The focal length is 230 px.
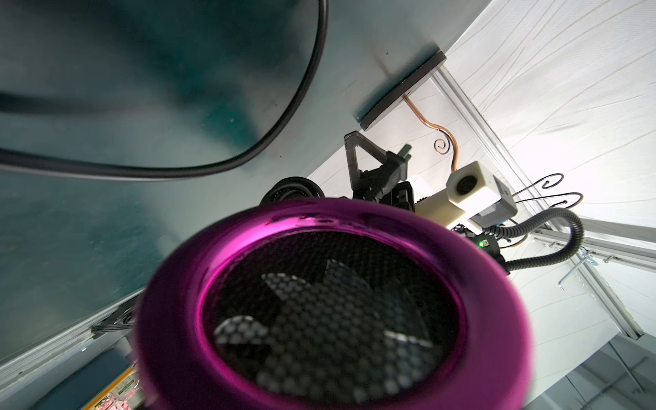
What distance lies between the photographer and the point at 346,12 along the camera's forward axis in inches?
4.62

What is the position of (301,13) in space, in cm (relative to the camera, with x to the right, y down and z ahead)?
(-0.9, -7.1, 9.5)

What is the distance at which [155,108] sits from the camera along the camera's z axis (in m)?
0.082

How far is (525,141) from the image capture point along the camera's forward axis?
1.917 ft

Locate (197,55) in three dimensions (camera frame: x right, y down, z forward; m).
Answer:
(-0.042, -0.044, 0.077)

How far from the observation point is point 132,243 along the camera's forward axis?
0.549 feet

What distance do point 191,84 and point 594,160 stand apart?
71.8 centimetres

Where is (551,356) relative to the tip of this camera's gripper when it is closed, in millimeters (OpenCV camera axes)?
(694, 403, 605)

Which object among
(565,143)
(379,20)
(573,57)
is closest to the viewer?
(379,20)

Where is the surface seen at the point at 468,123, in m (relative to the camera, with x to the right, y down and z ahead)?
(0.426, -0.204, 0.678)

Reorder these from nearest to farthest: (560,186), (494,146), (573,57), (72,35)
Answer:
(72,35)
(573,57)
(560,186)
(494,146)

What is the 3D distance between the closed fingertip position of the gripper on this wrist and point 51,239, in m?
0.125

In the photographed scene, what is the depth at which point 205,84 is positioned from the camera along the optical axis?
3.52 inches

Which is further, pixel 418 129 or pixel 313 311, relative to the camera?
pixel 418 129

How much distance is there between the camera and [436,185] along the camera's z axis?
694 millimetres

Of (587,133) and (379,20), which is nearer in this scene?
(379,20)

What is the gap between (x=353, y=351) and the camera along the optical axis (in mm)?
66

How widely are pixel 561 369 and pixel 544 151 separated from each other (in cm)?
64.0

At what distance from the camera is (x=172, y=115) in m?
0.091

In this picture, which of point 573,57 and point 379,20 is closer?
point 379,20

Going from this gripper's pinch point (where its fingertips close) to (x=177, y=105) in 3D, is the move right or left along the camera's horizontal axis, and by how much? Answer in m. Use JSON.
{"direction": "left", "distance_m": 0.056}

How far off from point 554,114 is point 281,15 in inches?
25.34

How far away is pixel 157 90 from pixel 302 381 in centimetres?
9.4

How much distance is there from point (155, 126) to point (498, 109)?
743 millimetres

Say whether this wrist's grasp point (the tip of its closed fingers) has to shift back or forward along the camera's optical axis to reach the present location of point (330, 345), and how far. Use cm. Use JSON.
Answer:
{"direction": "back", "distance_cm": 3.5}

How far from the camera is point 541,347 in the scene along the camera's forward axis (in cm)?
70.2
